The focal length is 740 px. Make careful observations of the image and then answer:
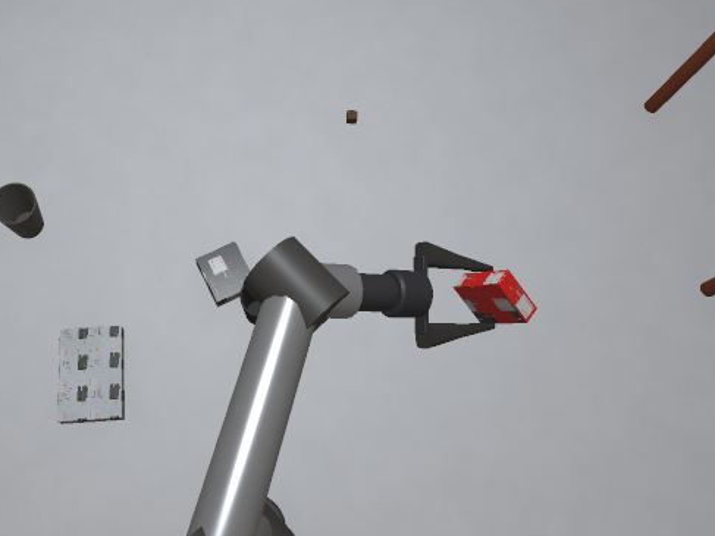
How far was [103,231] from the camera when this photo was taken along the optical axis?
1.293 m

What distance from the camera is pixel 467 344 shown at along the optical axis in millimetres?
1329

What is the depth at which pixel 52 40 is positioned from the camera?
140.1 cm

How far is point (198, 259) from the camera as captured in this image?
127.1 cm

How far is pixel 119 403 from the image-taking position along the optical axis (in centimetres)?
117.5

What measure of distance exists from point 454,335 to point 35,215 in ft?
2.422

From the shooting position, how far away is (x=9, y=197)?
1218 mm

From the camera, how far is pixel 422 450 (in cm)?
125.9

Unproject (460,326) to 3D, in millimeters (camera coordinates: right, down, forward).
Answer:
(128, 74, 961)

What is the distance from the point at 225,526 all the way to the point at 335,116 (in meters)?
0.929

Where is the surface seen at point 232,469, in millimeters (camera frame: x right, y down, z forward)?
(-120, 193, 706)

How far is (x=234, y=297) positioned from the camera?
4.188 feet

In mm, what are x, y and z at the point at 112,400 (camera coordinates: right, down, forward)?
(-401, 218, 1175)

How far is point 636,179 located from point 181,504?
102.9cm

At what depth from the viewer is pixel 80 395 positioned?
46.01 inches
